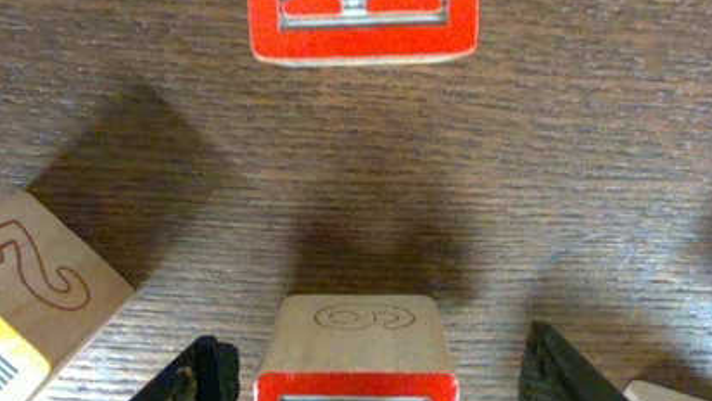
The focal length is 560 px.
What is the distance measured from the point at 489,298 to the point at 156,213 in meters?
0.068

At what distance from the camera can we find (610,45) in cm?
10.1

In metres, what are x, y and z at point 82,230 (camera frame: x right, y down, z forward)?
(-0.055, 0.006, 0.112)

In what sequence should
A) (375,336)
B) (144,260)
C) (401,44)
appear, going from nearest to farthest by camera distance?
(401,44) < (375,336) < (144,260)

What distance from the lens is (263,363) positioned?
0.277ft

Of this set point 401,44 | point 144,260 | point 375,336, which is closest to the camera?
point 401,44

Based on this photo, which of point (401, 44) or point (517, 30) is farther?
point (517, 30)

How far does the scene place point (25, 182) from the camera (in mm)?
111

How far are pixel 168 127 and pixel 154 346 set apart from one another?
45mm

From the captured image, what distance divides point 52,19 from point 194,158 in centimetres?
3.7

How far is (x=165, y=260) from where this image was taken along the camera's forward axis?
0.370 ft

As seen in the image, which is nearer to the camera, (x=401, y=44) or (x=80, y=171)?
(x=401, y=44)

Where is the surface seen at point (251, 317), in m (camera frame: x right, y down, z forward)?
(-0.021, 0.023, 0.115)

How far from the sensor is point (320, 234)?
11.0cm

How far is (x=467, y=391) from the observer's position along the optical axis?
0.116m

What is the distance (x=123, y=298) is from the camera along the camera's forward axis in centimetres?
11.0

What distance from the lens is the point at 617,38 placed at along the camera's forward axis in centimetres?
10.1

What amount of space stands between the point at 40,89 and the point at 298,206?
0.055m

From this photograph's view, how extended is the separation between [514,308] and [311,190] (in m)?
0.046

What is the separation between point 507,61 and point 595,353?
0.199 feet

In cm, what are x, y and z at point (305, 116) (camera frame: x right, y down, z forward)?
(-1.0, -1.6, 10.6)

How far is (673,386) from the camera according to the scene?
114mm

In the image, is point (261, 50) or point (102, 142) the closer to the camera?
point (261, 50)
